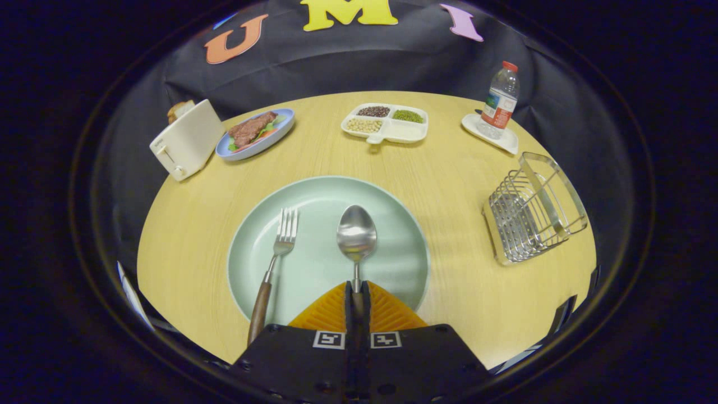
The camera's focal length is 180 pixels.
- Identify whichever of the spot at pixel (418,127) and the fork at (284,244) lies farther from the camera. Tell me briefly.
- The spot at pixel (418,127) is the farther one.
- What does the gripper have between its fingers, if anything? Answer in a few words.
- A metal spoon
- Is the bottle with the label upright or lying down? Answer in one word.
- Upright
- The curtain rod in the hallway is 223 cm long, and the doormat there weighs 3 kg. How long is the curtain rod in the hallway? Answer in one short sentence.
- The curtain rod in the hallway is 223 cm long.
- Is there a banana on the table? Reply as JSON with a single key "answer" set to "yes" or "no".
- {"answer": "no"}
